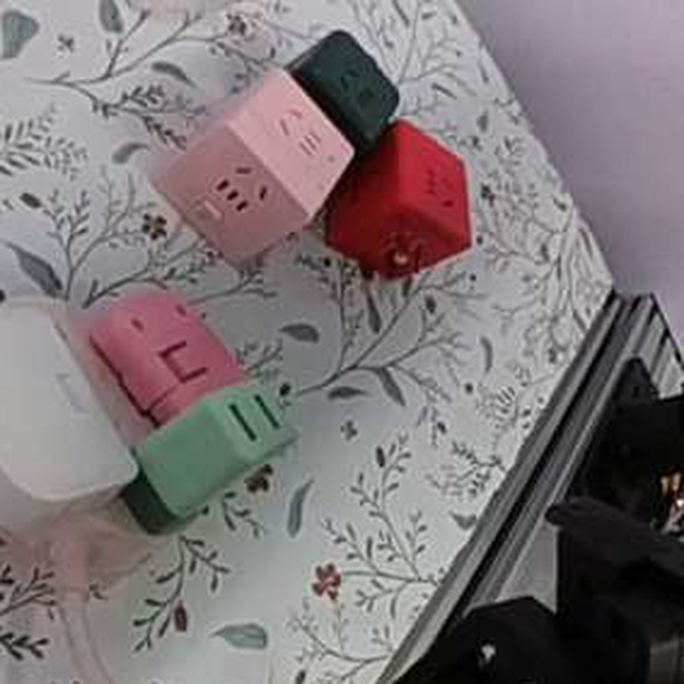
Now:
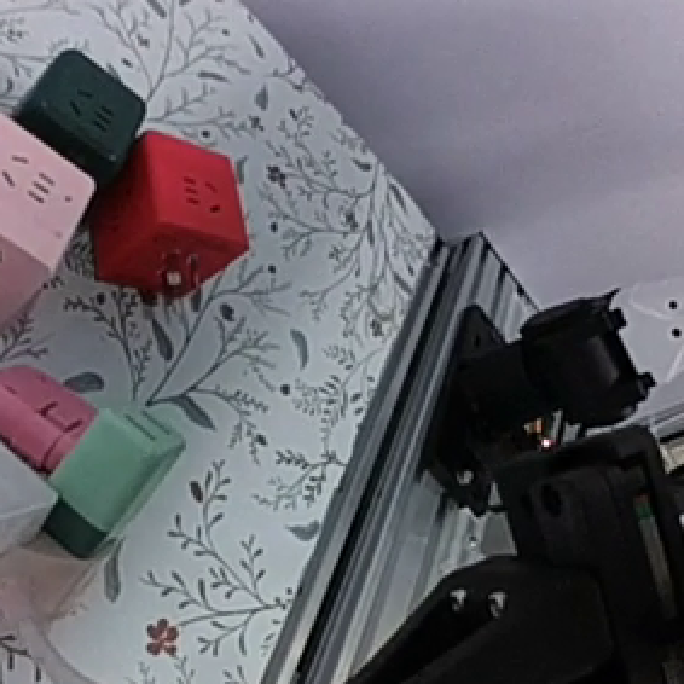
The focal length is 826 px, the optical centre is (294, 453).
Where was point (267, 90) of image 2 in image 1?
[487, 115]
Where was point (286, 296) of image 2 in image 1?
[481, 304]
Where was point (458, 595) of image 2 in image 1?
moved
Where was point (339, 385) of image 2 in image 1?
[514, 398]
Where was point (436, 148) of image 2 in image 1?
[626, 204]
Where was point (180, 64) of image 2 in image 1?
[417, 72]
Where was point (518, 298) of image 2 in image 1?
[675, 362]
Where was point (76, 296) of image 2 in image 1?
[306, 254]
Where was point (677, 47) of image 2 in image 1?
out of view
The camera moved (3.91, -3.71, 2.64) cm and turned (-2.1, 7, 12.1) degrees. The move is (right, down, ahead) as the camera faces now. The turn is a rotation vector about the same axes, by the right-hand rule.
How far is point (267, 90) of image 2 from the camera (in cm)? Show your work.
In image 1: (487, 115)
Lens distortion: too large to triangulate
Depth ≈ 58.8 cm
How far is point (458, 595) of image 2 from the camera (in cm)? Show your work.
In image 1: it moved, so can't triangulate
Depth ≈ 20.8 cm
